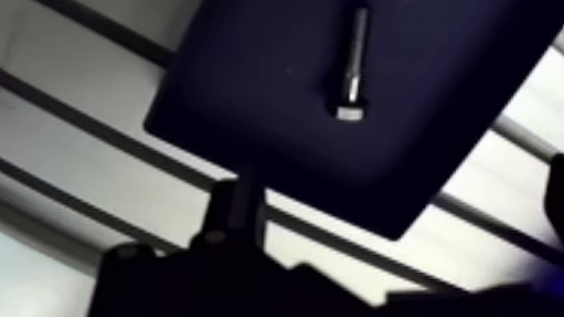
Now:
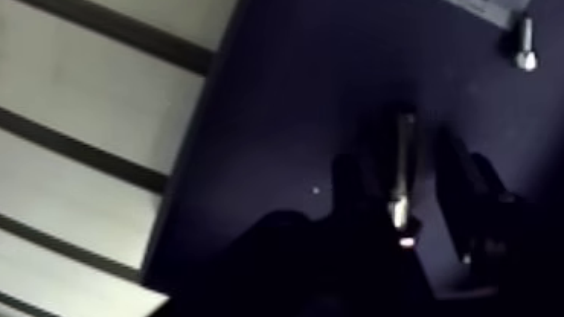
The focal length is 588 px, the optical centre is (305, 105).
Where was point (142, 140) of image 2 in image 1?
[159, 21]
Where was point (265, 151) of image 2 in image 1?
[254, 32]
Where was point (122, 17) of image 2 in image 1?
out of view
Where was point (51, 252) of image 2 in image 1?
[62, 120]
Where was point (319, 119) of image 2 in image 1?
[297, 9]
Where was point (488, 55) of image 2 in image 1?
out of view
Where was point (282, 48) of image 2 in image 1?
out of view
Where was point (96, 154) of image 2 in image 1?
[119, 31]
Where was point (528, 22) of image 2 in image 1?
out of view
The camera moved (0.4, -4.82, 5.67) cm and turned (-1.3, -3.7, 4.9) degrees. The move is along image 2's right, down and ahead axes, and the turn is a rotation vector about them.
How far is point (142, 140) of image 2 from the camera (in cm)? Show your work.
Match in image 1: (159, 21)
Lens distortion: small
Without the rotation = (159, 21) rotated by (1.3, 3.7, -4.9) degrees = (191, 20)
Parallax in y = 20 - 140 = -120 px
Pixels from centre = 20 - 105 = -85 px
Depth = (focal length * move down - pixels from centre * move ahead) / parallax = (588 * (-4.82) - (-85) * 5.67) / (-120) = (-2834.16 - (-481.95)) / (-120) = -2352.21 / (-120) = 19.6 cm
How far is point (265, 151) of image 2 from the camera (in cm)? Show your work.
Match in image 1: (254, 32)
Lens distortion: small
Without the rotation = (254, 32) rotated by (1.3, 3.7, -4.9) degrees = (285, 22)
Parallax in y = 22 - 151 = -129 px
Pixels from centre = 22 - 105 = -83 px
Depth = (focal length * move down - pixels from centre * move ahead) / parallax = (588 * (-4.82) - (-83) * 5.67) / (-129) = (-2834.16 - (-470.61)) / (-129) = -2363.55 / (-129) = 18.3 cm
